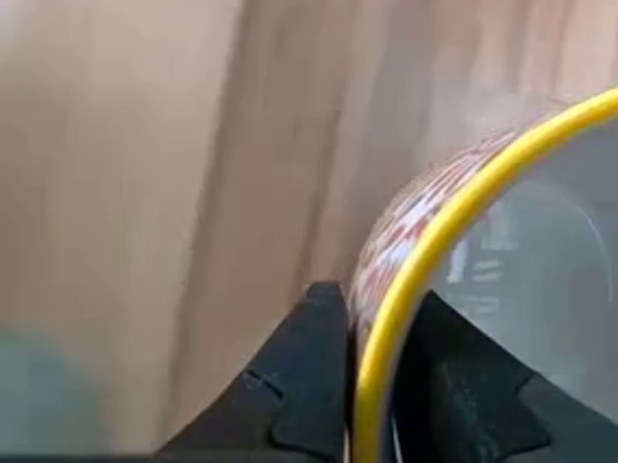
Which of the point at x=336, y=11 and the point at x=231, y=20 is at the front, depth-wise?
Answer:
the point at x=231, y=20
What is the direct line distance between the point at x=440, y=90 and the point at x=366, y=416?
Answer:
18.0 cm
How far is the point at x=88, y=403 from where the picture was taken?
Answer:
18.9 cm
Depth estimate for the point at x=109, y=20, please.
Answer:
20.1 cm
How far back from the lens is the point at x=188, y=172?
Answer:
19.7 cm
